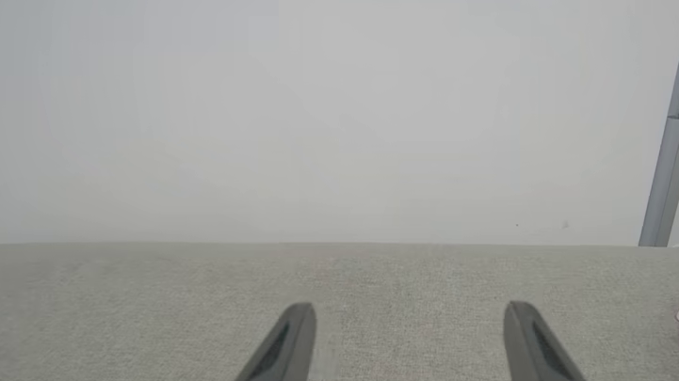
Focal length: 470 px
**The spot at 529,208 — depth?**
60.3 centimeters

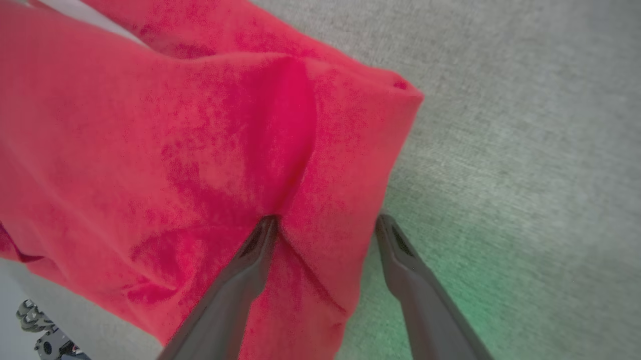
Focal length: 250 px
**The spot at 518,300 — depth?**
8.9 centimeters

